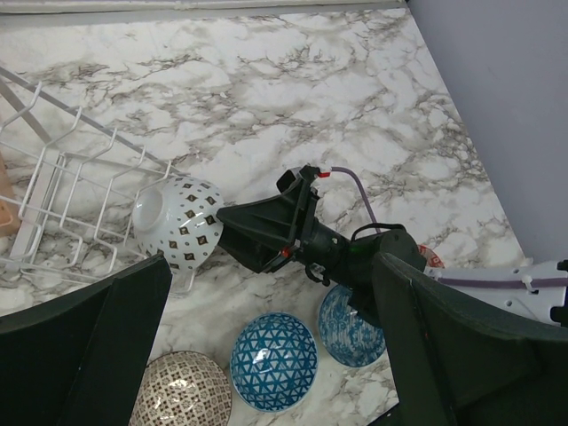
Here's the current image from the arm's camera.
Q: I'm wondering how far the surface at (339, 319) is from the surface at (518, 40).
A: 64.0 cm
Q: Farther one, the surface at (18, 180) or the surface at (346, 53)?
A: the surface at (346, 53)
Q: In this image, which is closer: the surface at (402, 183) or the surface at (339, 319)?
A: the surface at (339, 319)
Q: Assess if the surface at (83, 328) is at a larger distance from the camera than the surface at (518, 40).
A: no
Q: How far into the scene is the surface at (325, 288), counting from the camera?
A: 54.4 cm
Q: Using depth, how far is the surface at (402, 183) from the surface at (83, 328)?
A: 63.5 cm
